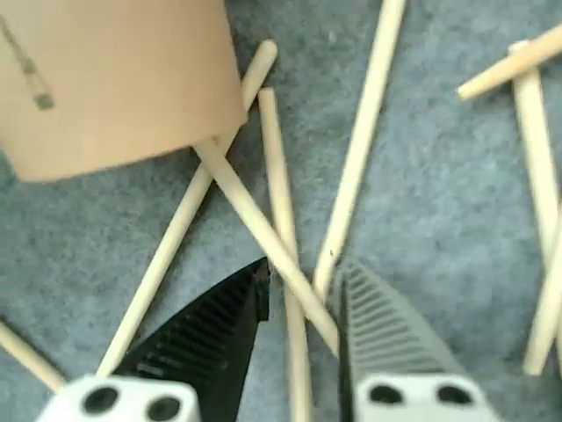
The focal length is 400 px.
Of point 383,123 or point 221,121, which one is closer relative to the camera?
point 221,121

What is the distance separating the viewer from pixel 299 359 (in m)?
0.125

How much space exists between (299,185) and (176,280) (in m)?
0.050

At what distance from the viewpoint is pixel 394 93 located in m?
0.103

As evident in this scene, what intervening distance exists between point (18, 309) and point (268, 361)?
0.087 metres

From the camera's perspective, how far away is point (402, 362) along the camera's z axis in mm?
84

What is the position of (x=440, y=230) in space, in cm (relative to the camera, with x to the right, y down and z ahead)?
(4.5, 0.6, 11.3)

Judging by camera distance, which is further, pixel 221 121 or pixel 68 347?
pixel 68 347

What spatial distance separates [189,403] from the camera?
0.072 metres

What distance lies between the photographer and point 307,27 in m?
0.101

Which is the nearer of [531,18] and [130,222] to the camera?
[531,18]

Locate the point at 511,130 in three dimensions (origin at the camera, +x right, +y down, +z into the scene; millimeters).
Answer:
(59, -21, 103)

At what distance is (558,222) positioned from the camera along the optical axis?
4.16 inches

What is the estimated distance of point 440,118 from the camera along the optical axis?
0.104 m

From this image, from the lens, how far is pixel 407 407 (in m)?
0.071

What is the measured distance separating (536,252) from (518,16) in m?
0.062

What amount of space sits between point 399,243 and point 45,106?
0.093m

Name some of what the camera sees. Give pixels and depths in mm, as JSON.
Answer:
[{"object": "paper cup", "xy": [115, 79], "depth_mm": 72}]
